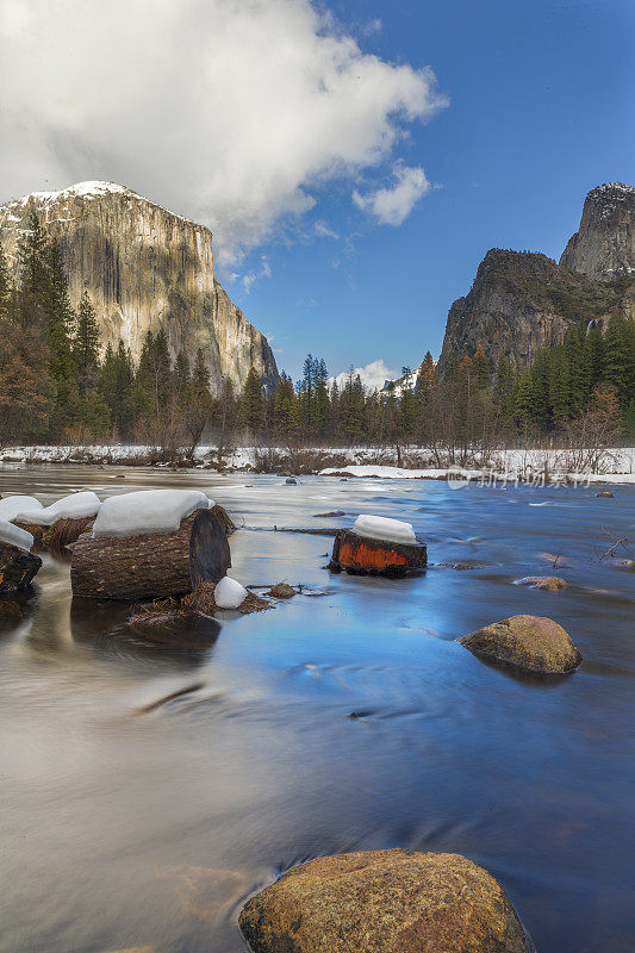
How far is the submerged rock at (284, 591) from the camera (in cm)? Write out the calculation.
Opposite edges: (266, 593), (298, 593)
True size ~ 37.1 cm
Apparent size = 298 - 266 = 32 px
Focal length ~ 530 px
Depth = focal length * true size / apparent size = 530 * 37.1 / 32 = 614.5 cm
